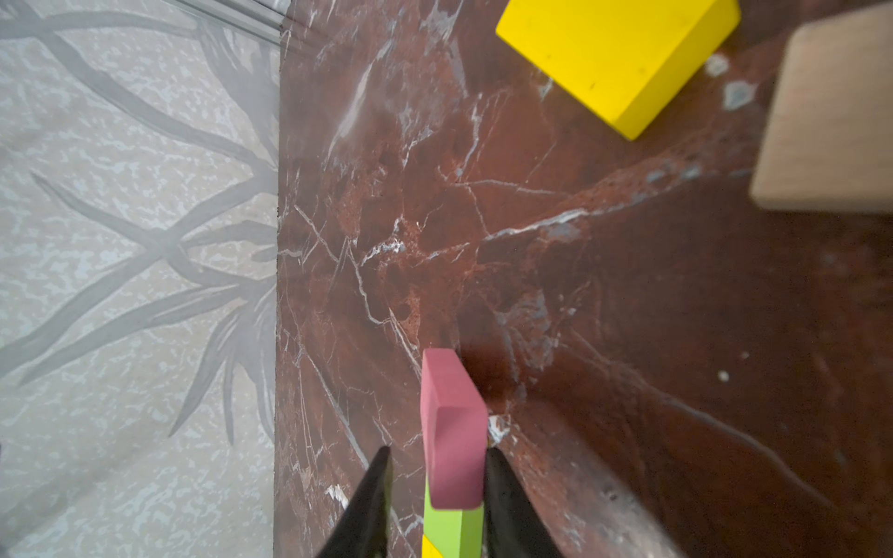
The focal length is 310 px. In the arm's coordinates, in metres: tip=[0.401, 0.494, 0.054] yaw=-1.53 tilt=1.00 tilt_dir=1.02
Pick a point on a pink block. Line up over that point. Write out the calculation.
Pink block: pixel (452, 430)
Going straight down, the gripper lands at: (438, 459)
Error right in the image ~ 0.009 m
Error up in the image ~ 0.012 m
Image right, in the arm's axes = (cos(yaw), sin(yaw)) = (cos(-1.53), sin(-1.53)) = (0.041, -0.999)
Image up, in the arm's axes = (-sin(yaw), cos(yaw)) = (0.999, 0.041)
Move = error right * image right + error up * image up = 0.009 * (0.041, -0.999) + 0.012 * (0.999, 0.041) = (0.012, -0.008) m
New position = tip + move = (0.401, 0.494) + (0.012, -0.008) = (0.413, 0.486) m
Distance to move = sqrt(0.012**2 + (-0.008)**2) = 0.014 m
Lined up before moving (within 0.02 m)? 0.014 < 0.02, so yes
